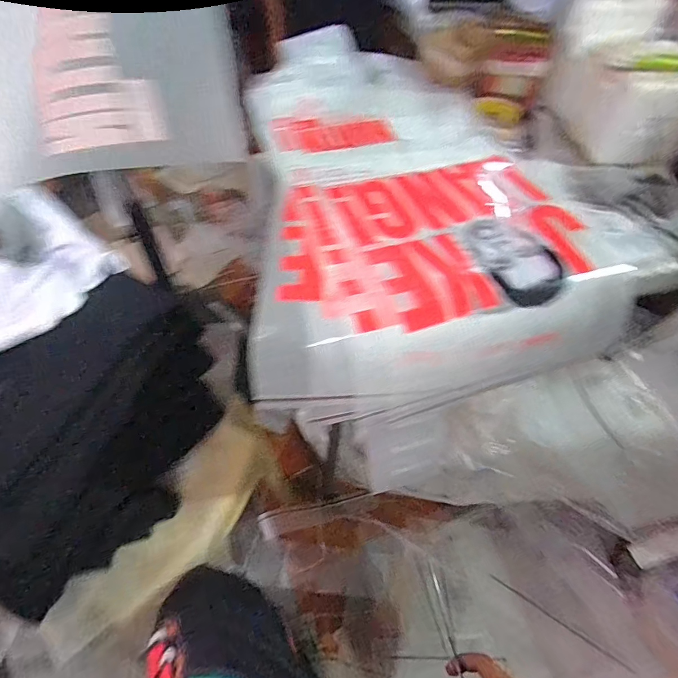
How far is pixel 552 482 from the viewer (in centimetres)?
68.3

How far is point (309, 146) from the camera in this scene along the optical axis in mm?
635

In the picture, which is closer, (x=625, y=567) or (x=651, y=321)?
(x=651, y=321)

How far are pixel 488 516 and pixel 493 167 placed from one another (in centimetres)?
78.4

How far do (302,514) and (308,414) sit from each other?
649 mm

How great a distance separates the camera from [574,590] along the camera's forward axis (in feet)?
3.08

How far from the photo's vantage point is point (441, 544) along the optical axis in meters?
1.00

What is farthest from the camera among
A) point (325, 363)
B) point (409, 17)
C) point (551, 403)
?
point (409, 17)

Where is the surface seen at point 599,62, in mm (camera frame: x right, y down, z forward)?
(385, -408, 640)

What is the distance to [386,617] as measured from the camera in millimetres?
920

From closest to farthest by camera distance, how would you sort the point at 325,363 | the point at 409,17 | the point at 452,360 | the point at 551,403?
1. the point at 325,363
2. the point at 452,360
3. the point at 551,403
4. the point at 409,17

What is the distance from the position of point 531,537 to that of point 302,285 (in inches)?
34.01

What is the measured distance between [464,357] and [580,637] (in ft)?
2.65

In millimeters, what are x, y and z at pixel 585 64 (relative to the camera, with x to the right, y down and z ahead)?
(379, -423, 667)

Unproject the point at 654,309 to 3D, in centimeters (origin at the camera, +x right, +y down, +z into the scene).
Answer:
(47.8, -4.4, 65.8)

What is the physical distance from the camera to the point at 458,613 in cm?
91.7

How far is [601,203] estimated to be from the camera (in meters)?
0.61

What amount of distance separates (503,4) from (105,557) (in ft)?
4.73

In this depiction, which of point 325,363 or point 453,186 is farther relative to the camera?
point 453,186

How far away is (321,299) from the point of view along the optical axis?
45.6cm

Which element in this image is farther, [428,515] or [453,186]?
[428,515]

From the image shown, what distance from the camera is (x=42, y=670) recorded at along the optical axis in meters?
0.49

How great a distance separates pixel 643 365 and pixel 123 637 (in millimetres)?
902
